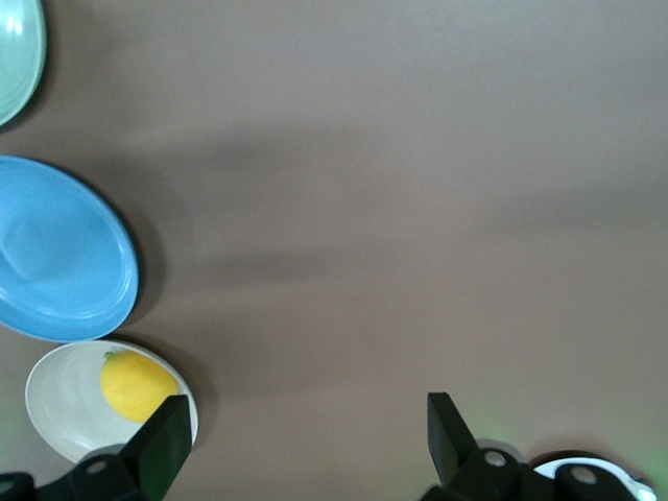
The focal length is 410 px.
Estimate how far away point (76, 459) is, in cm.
49.7
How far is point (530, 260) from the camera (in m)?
0.378
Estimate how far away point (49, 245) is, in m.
0.398
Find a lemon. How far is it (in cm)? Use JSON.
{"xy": [136, 385], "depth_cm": 41.5}
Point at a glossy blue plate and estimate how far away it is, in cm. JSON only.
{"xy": [68, 260], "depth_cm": 40.4}
